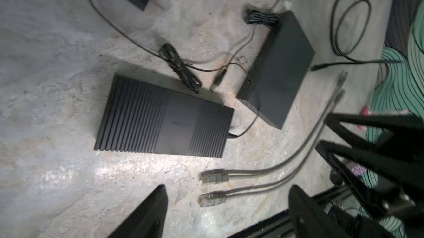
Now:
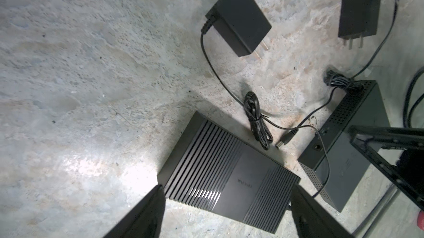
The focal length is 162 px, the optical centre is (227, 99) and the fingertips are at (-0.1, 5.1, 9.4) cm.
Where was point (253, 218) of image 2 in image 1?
[198, 150]
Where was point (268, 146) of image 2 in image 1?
[198, 90]
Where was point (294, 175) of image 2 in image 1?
[229, 108]
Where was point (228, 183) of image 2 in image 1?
[162, 127]
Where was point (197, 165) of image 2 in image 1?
[127, 119]
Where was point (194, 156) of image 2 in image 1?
[121, 113]
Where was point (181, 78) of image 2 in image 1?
[87, 44]
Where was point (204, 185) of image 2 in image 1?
[140, 133]
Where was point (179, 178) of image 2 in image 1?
[111, 133]
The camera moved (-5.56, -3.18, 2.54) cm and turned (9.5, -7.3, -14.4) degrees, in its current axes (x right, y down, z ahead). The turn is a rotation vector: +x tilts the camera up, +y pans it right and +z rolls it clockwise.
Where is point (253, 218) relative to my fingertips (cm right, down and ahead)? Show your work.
Match in image 1: (198, 150)
Lens distortion: small
With the camera's turn undone = (198, 150) rotated by (-9.5, 7.3, 14.4) degrees = (202, 173)
Disparity in x = 202 - 253 = -51 px
Pixels from centre = 202 - 227 = -25 px
Depth = (focal length * move right - pixels from centre * move ahead) / disparity = (162 * (-5.56) - (-25) * 2.54) / (-51) = (-900.72 - (-63.5)) / (-51) = -837.22 / (-51) = 16.4 cm
Right of the camera ~ 2.7 cm
Down from the camera ~ 11.3 cm
From the fingertips = (right, down, depth) - fingertips = (2.7, 11.3, 16.4) - (-0.1, 5.1, 9.4) = (2.8, 6.2, 7.0) cm
Would closing now pinch that exact spot? no
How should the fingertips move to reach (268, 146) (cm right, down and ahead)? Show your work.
Match in image 1: (198, 90)
Lens distortion: small
With the camera's turn undone = (198, 90) rotated by (-9.5, 7.3, 14.4) degrees = (218, 112)
Disparity in x = 218 - 268 = -50 px
Pixels from centre = 218 - 227 = -9 px
Depth = (focal length * move right - pixels from centre * move ahead) / disparity = (162 * (-5.56) - (-9) * 2.54) / (-50) = (-900.72 - (-22.86)) / (-50) = -877.86 / (-50) = 17.6 cm
Right of the camera ~ 4.5 cm
Down from the camera ~ 4.8 cm
From the fingertips = (right, down, depth) - fingertips = (4.5, 4.8, 17.6) - (-0.1, 5.1, 9.4) = (4.6, -0.3, 8.2) cm
Would closing now pinch that exact spot? no
